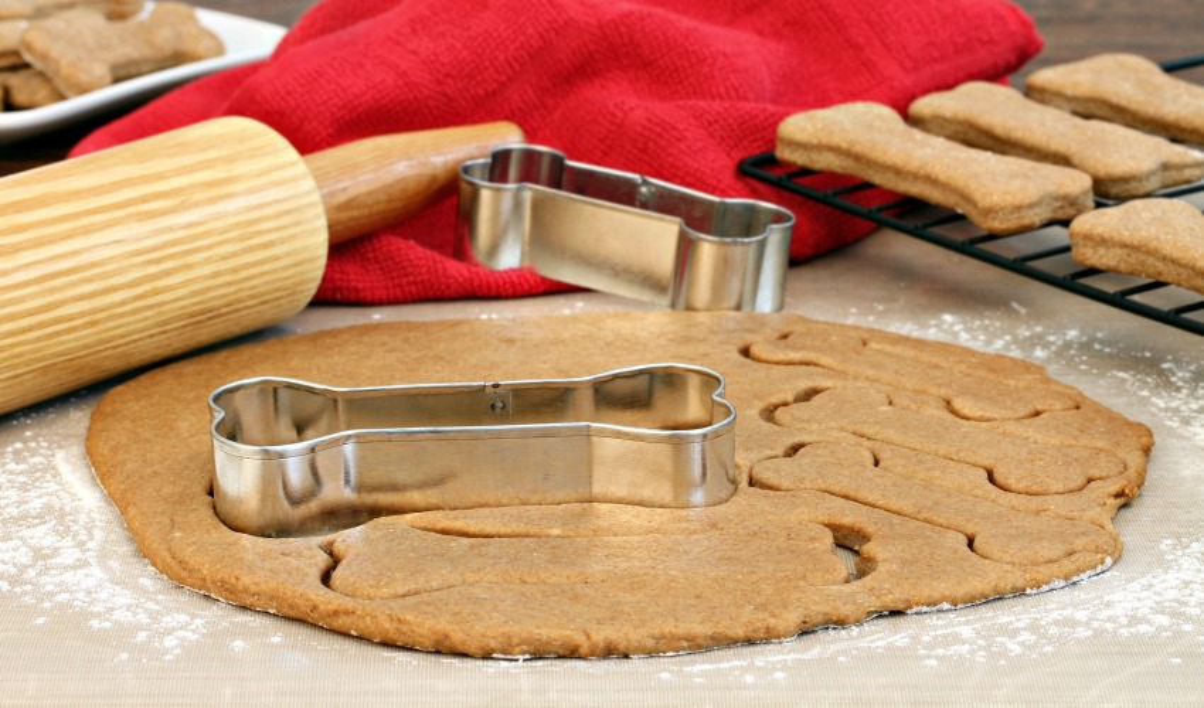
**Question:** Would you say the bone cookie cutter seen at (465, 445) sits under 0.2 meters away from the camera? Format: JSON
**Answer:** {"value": false}

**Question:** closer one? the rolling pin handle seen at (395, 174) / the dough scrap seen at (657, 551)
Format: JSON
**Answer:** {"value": "dough scrap"}

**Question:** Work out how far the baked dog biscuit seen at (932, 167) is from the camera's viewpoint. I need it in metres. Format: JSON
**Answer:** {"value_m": 0.533}

